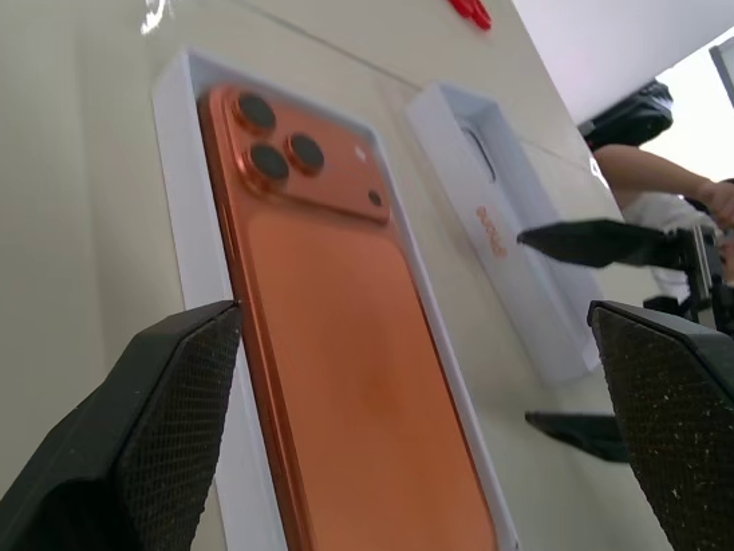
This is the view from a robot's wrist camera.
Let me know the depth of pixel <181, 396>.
~72mm
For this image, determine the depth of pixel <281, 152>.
~174mm
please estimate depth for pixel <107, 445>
~58mm
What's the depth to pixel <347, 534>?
~126mm
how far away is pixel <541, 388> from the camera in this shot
~275mm
